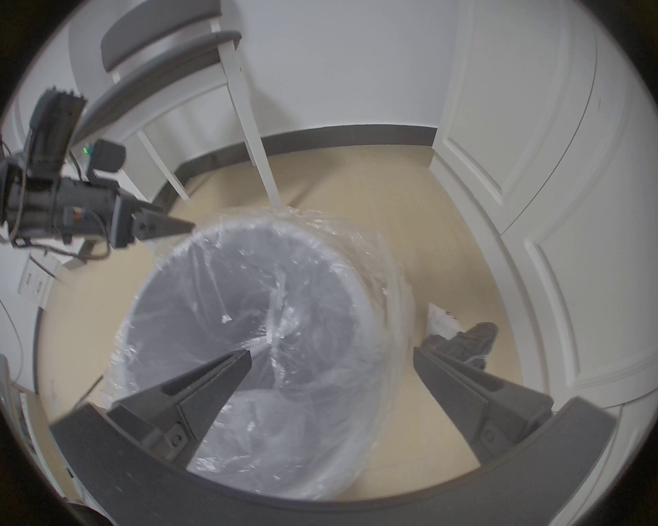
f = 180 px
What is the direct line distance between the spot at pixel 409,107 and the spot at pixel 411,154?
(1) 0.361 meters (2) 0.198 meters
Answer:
2
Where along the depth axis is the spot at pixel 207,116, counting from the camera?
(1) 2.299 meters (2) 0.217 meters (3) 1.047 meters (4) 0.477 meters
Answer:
4
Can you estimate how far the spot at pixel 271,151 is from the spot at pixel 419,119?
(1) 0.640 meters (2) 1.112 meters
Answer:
1
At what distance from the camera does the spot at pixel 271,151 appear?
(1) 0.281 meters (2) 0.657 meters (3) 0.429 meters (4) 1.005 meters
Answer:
2
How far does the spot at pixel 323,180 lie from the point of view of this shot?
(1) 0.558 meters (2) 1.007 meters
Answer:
1
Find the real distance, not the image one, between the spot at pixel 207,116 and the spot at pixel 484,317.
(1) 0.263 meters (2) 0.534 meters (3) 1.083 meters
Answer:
3
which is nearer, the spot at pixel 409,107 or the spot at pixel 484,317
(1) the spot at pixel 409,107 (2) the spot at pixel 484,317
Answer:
2
